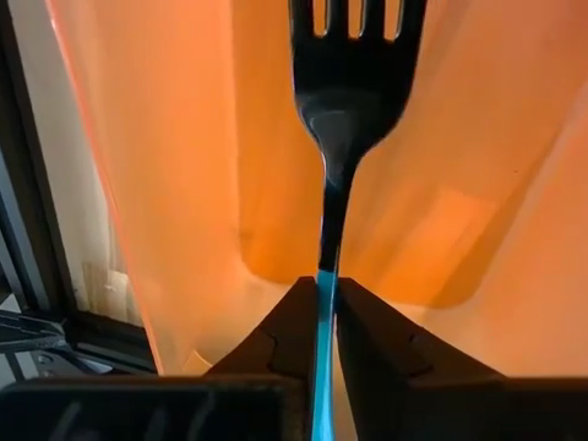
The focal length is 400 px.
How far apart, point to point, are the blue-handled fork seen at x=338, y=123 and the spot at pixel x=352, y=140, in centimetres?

0.5 cm

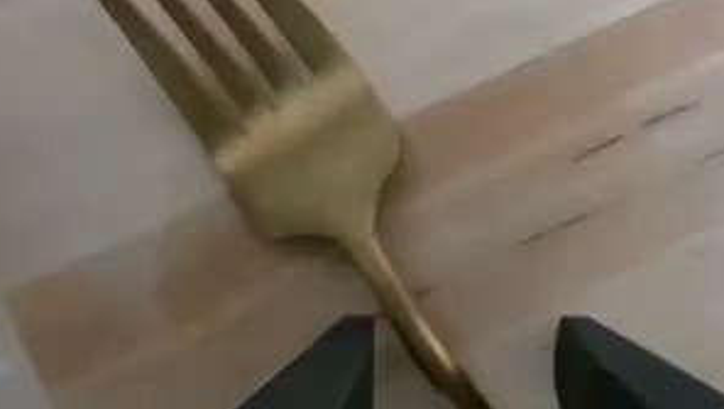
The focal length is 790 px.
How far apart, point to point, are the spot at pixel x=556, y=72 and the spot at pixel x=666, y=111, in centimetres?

1.5 cm

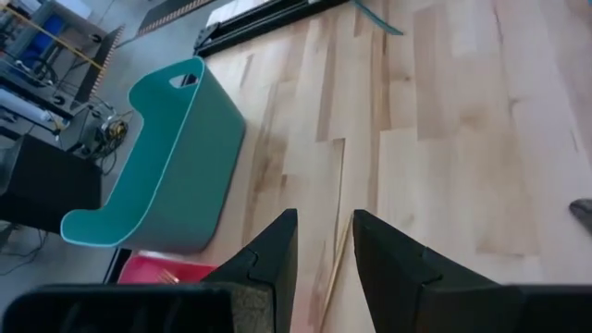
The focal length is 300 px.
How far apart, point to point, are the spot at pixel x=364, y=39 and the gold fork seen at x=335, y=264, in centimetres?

32.9 cm

